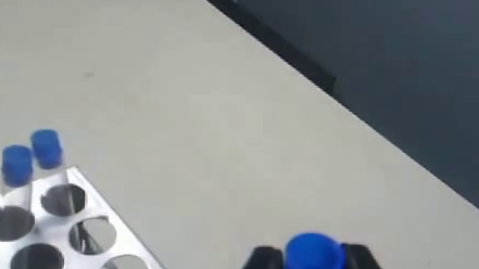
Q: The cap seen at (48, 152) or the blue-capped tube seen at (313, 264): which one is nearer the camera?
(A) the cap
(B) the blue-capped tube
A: (B) the blue-capped tube
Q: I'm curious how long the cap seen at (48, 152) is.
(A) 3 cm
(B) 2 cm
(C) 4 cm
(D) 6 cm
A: (B) 2 cm
